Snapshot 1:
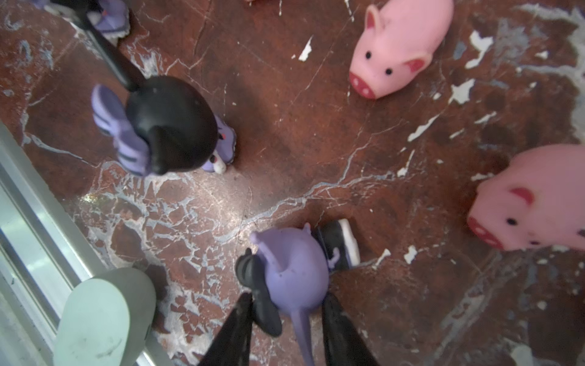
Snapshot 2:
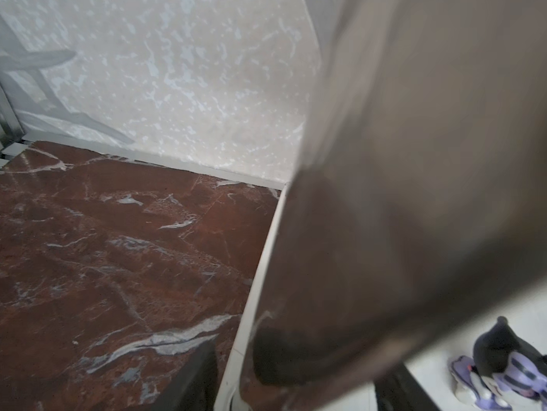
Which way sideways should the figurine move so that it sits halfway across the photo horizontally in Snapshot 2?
left
